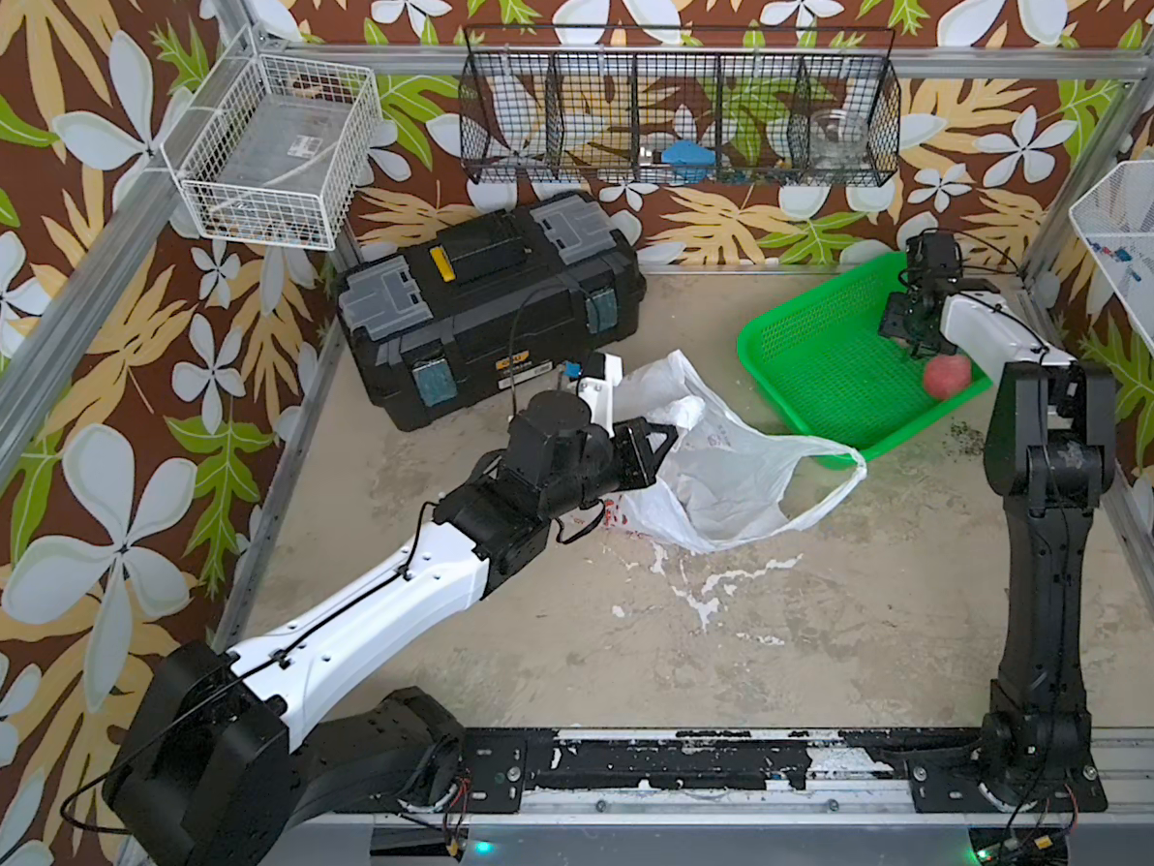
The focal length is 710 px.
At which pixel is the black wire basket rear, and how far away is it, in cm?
(602, 105), 99.5 cm
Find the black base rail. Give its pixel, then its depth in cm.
(935, 771), 75.7 cm
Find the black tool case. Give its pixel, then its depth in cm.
(435, 330), 92.0 cm
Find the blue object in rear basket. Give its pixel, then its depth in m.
(689, 160), 0.961 m
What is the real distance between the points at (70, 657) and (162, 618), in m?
0.125
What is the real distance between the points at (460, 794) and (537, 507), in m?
0.363
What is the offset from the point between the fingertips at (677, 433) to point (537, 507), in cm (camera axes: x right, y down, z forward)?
-12.5, 4.0, -17.6
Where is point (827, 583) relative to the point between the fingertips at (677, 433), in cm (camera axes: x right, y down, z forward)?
19.1, 20.2, 10.3
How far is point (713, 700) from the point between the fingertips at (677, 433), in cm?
31.1
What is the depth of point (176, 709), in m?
0.413
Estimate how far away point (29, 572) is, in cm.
60.9
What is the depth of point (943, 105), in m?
1.028
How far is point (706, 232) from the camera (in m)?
1.222
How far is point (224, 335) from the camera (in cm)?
90.4
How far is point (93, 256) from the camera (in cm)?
67.1
